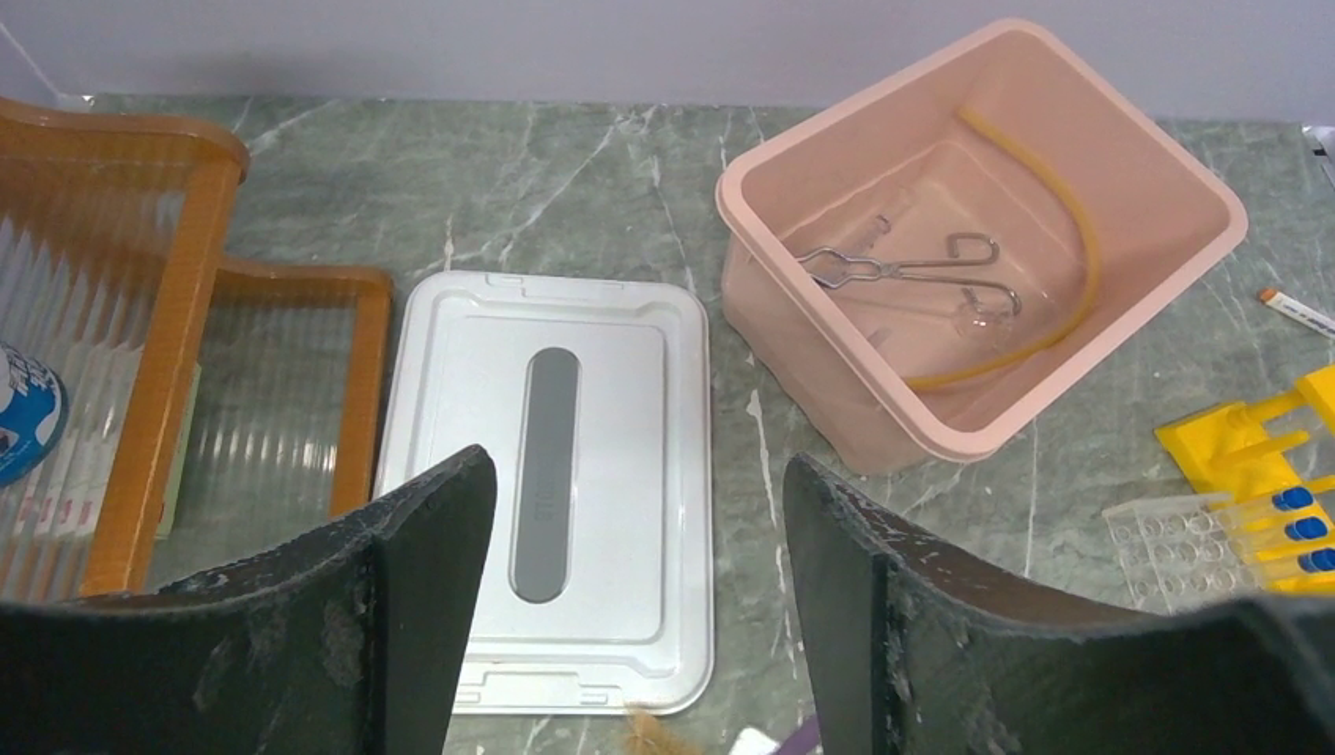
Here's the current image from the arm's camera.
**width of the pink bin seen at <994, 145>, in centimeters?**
29.5 cm

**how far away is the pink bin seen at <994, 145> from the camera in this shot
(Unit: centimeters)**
53.2 cm

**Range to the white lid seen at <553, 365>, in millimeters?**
472 mm

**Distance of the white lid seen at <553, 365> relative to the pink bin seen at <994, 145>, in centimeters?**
38.5 cm

